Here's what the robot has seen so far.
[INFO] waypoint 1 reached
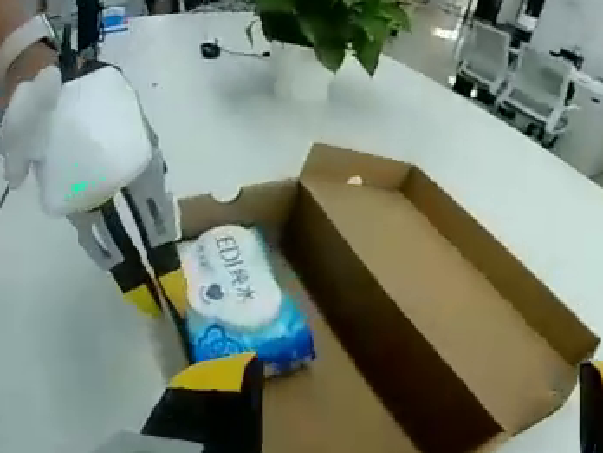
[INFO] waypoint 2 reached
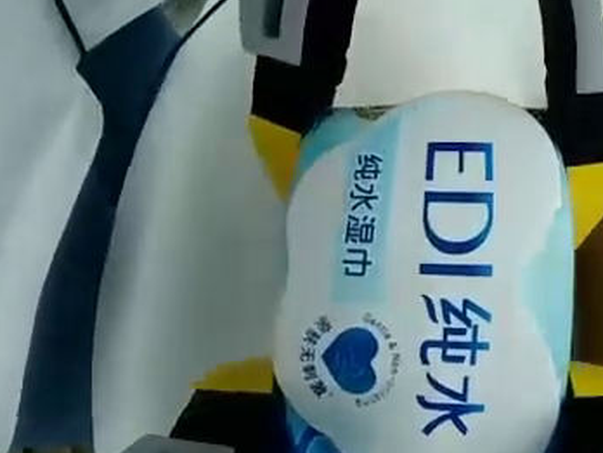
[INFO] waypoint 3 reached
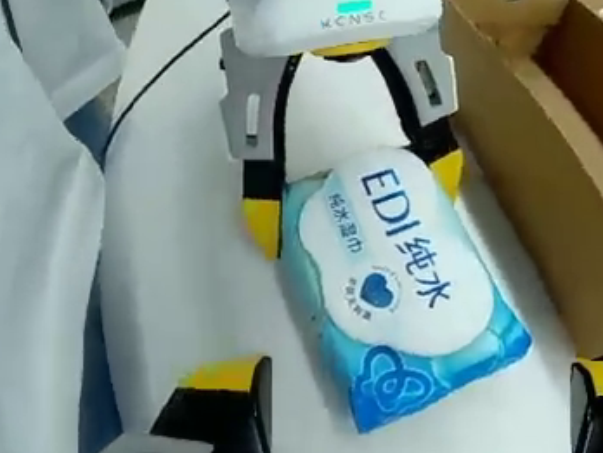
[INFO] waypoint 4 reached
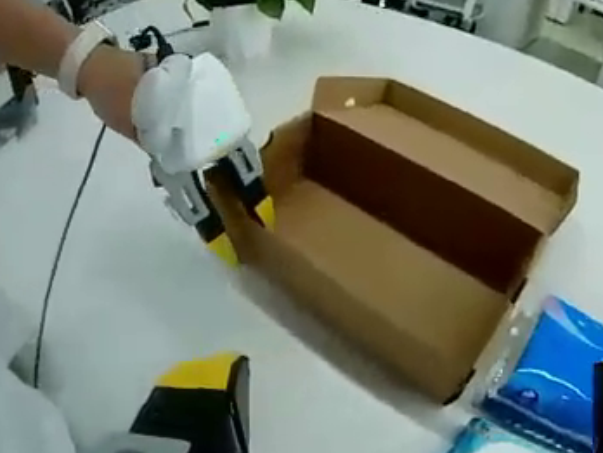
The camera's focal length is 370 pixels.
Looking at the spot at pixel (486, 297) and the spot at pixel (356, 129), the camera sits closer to the spot at pixel (486, 297).
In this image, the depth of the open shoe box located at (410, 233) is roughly thirty-eight centimetres.
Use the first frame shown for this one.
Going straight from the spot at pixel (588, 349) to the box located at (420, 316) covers eighteen centimetres.
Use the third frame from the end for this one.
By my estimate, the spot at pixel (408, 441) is seven centimetres from the camera.
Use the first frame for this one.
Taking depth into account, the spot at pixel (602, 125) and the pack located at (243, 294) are two hundred ninety-nine centimetres apart.
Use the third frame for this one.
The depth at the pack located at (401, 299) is fifteen centimetres.
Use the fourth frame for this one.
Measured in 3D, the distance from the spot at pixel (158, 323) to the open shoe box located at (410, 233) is twenty-eight centimetres.
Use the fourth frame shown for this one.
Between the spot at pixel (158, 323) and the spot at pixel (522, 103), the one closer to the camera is the spot at pixel (158, 323).
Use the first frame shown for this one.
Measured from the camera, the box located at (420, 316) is twenty-five centimetres away.
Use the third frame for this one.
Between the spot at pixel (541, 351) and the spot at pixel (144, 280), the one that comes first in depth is the spot at pixel (541, 351).
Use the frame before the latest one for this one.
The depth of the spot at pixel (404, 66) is sixteen centimetres.
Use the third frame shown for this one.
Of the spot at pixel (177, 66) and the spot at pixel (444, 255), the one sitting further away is the spot at pixel (177, 66).
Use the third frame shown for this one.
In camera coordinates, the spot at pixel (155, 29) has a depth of forty centimetres.
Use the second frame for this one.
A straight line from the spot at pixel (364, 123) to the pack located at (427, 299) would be five centimetres long.
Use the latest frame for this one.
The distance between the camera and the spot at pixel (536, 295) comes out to thirty-two centimetres.
